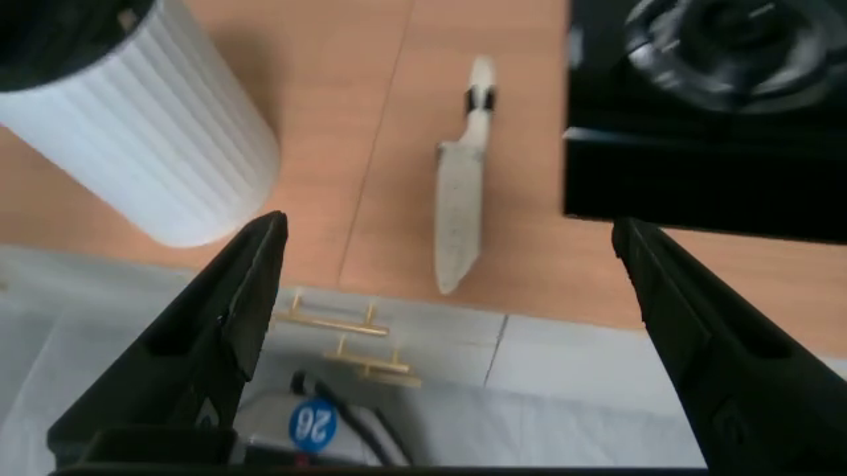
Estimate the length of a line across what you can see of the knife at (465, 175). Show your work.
Real size ≈ 4.6 cm
Edges: (437, 172), (482, 177)
Size in pixels = sqrt((482 - 437)^2 + (177 - 172)^2) = 45 px
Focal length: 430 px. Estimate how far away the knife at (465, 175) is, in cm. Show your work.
Depth = focal length * real size / size in pixels = 430 * 4.6 / 45 = 44.0 cm
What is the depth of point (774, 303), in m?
0.375
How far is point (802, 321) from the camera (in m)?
0.370
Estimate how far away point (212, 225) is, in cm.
40.6
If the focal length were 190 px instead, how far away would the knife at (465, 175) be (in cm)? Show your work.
Depth = focal length * real size / size in pixels = 190 * 4.6 / 45 = 19.4 cm
